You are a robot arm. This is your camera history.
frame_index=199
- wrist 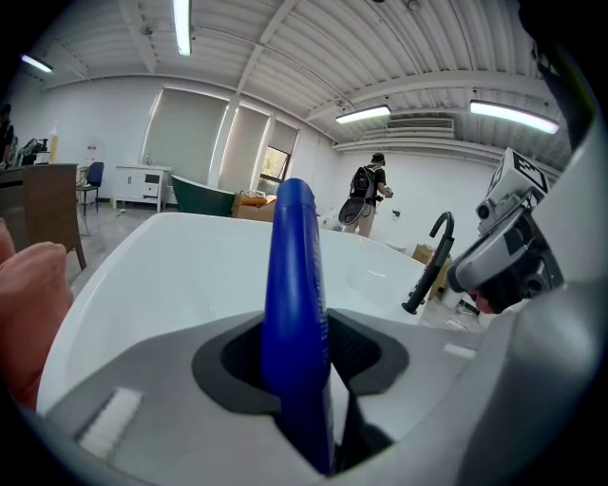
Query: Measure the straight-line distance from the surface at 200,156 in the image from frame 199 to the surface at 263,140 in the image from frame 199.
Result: Approximately 1.49 m.
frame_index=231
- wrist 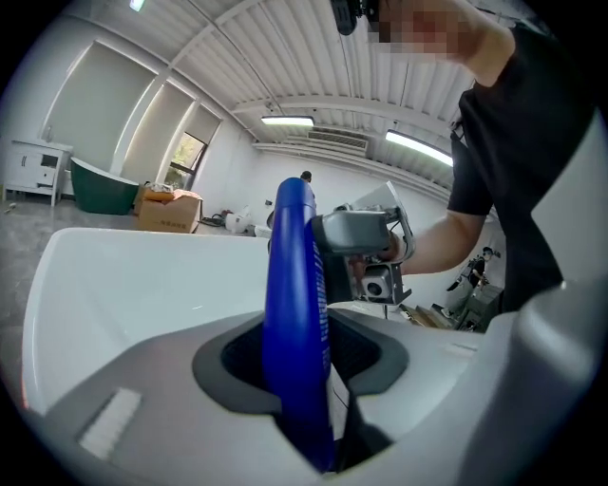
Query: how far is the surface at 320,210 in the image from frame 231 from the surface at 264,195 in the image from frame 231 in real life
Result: Approximately 1.74 m.
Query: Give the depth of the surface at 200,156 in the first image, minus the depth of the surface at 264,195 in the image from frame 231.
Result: -1.60 m.
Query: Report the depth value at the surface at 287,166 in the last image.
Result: Approximately 3.84 m.
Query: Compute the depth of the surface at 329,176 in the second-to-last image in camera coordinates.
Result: Approximately 4.29 m.
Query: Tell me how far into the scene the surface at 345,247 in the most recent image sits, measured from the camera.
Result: Approximately 0.10 m.
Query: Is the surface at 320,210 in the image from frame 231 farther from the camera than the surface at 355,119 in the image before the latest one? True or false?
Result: True.
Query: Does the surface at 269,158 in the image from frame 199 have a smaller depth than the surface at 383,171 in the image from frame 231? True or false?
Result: False.
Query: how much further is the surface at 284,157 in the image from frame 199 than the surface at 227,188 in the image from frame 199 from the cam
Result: Approximately 0.52 m.
